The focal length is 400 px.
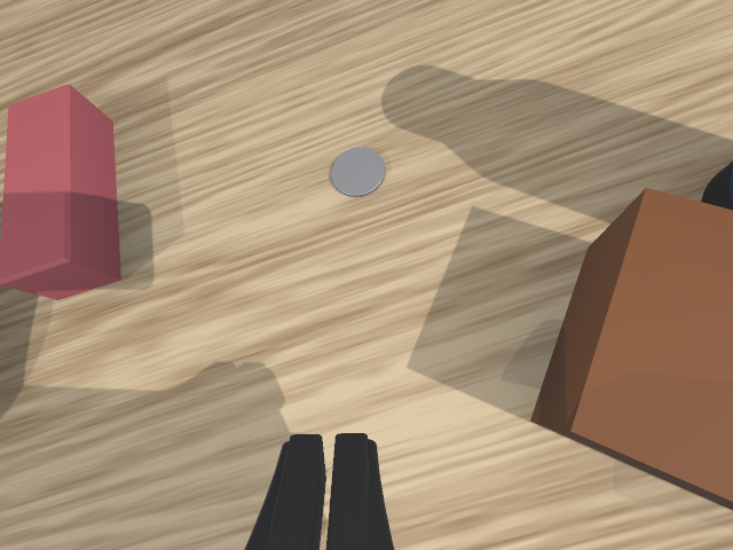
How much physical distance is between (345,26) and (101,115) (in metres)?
0.124

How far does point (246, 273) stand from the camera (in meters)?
0.163

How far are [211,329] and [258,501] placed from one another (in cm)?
6.4

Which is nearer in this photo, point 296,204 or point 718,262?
point 718,262

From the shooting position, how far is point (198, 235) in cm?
17.2

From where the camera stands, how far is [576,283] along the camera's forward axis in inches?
5.41

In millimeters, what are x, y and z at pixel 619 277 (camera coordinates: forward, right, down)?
(96, 61, 1)

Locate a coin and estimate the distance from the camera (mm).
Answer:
[359, 172], 165 mm

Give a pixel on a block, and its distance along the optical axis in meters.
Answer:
[58, 197], 0.155 meters

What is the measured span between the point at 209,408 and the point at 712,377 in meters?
0.150

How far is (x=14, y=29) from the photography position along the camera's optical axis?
0.237 metres

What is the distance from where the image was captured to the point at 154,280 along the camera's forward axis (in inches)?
6.67

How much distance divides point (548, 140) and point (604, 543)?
0.136m

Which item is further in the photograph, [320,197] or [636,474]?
[320,197]

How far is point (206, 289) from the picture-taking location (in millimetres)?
164

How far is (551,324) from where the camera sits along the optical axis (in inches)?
5.37

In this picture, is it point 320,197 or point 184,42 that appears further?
point 184,42

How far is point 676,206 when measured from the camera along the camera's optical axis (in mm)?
99

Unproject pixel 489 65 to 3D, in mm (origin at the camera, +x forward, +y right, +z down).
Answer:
(171, 53, -89)
